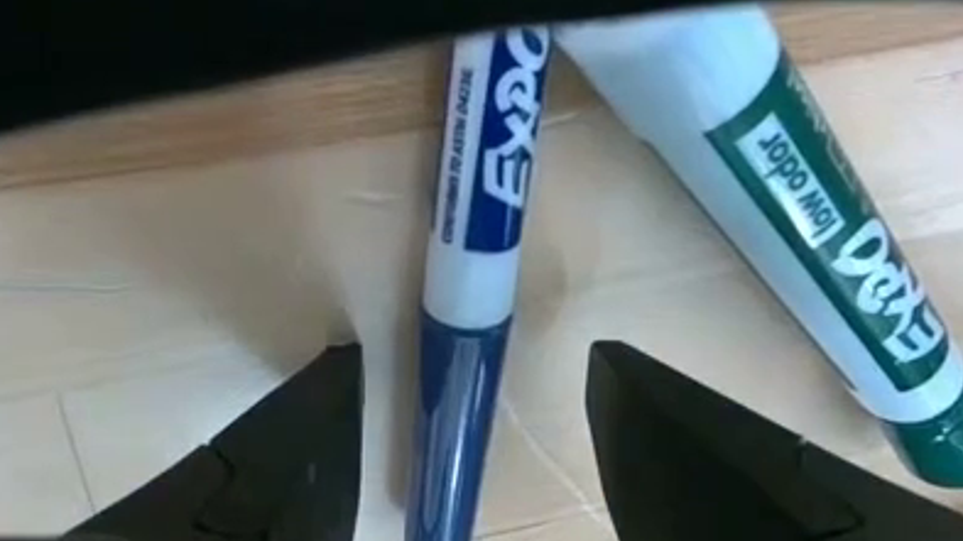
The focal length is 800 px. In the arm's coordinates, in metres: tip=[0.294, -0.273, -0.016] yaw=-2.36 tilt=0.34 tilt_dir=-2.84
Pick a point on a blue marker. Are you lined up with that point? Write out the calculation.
Blue marker: pixel (464, 287)
Going straight down, the gripper lands at: (482, 383)
Offset right in the image ≈ -0.006 m
Offset up in the image ≈ 0.021 m
Image right, in the arm's axes = (cos(yaw), sin(yaw)) = (cos(-2.36), sin(-2.36)) = (-0.710, -0.704)
Image up, in the arm's axes = (-sin(yaw), cos(yaw)) = (0.704, -0.710)
Move = offset right × image right + offset up × image up = -0.006 × (-0.710, -0.704) + 0.021 × (0.704, -0.710) = (0.019, -0.011) m
New position = tip + move = (0.294, -0.273) + (0.019, -0.011) = (0.313, -0.284) m
Distance to move = √(0.019² + (-0.011)²) = 0.022 m
Lined up (within 0.02 m)? 0.022 ≥ 0.02, so no
